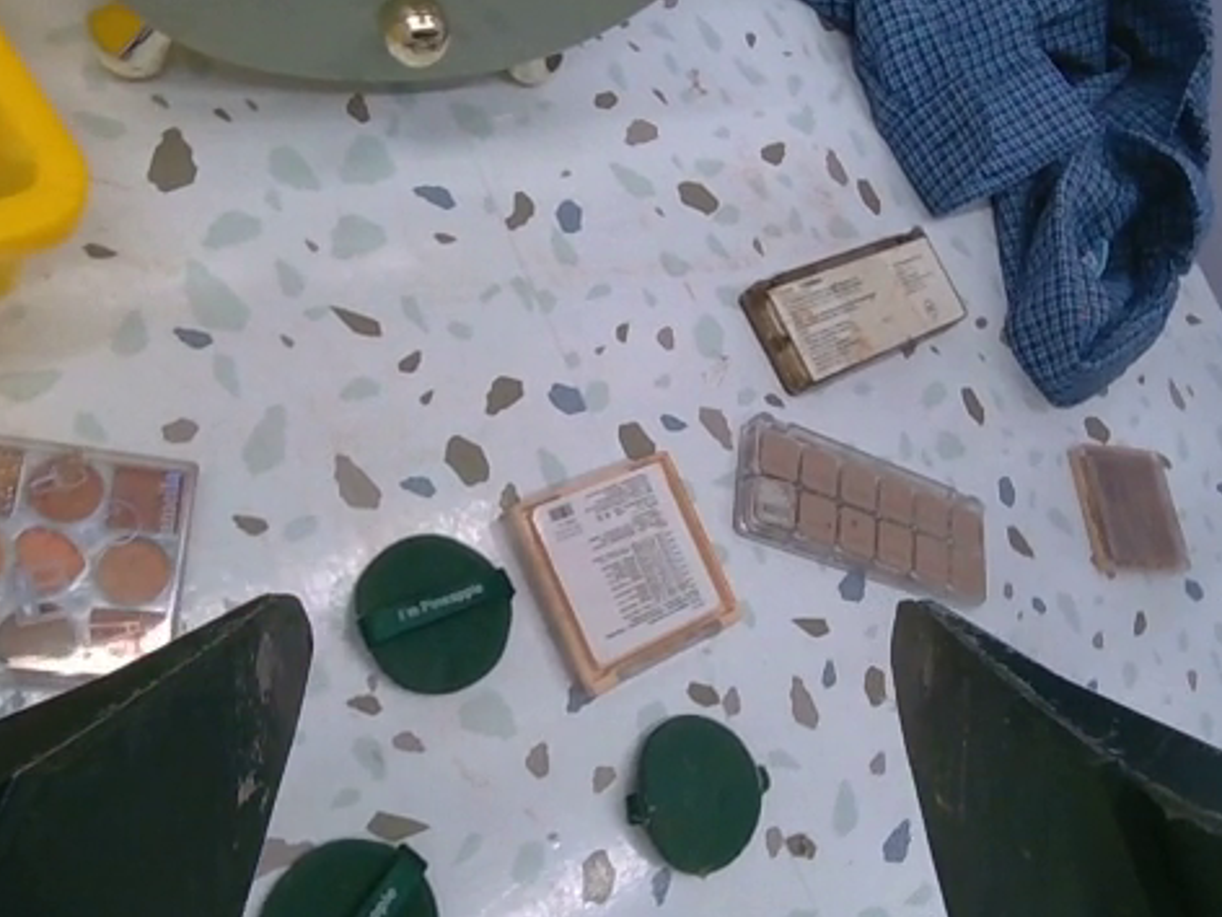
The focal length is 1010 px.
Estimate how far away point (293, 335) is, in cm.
33.5
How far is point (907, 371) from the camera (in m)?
0.490
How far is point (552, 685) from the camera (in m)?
0.343
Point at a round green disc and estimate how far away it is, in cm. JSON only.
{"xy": [330, 884], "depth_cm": 28.3}
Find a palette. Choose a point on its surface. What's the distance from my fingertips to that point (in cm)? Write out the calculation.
Where the fingertips would meet: at (597, 621), depth ≈ 14.8 cm
Palette: at (34, 550), depth ≈ 27.2 cm
Forward = object depth − fingertip depth = 27.2 − 14.8 = 12.4 cm
Right of the fingertips ≈ -16.0 cm
Down from the fingertips ≈ 0.2 cm
Straight-line distance = √(forward² + right² + down²) = √(12.4² + (-16.0)² + 0.2²) = 20.2 cm
